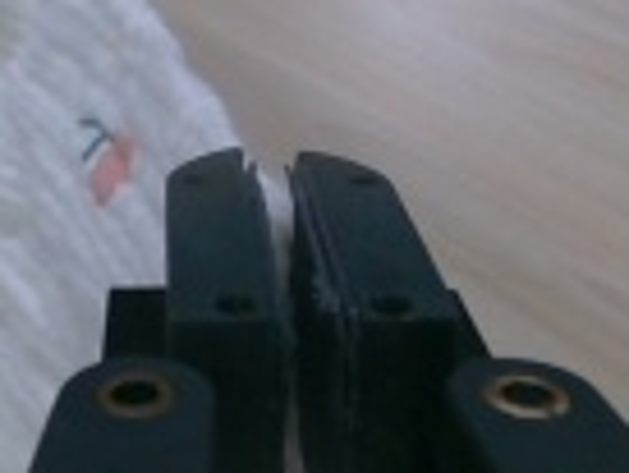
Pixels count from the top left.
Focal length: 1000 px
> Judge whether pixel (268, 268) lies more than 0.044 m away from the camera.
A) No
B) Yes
B
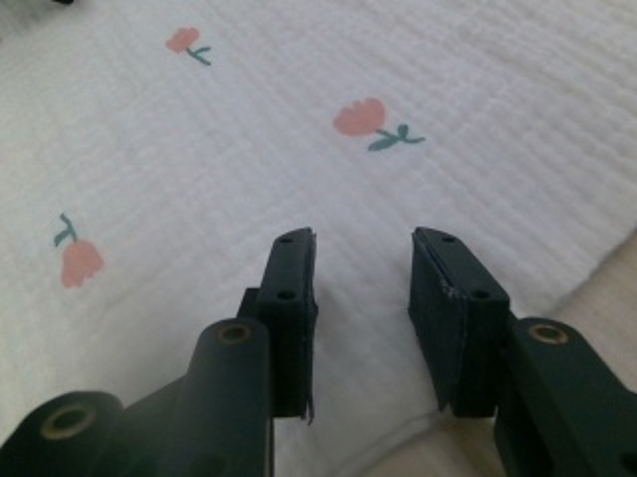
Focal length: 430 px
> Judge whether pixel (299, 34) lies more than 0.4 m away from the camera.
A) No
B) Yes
A
